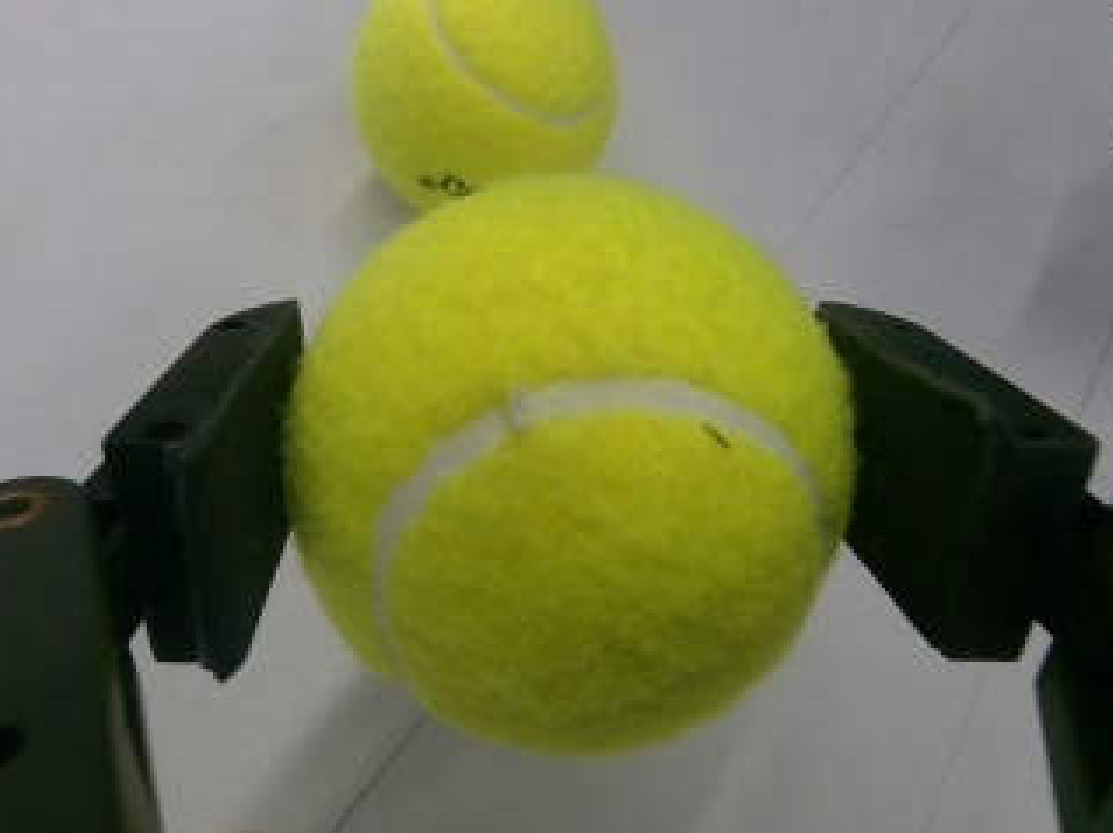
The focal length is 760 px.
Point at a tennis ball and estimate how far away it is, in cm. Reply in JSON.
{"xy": [572, 411], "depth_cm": 7.3}
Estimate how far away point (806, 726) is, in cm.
15.5
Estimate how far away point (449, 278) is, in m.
0.080
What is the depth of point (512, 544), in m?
0.075
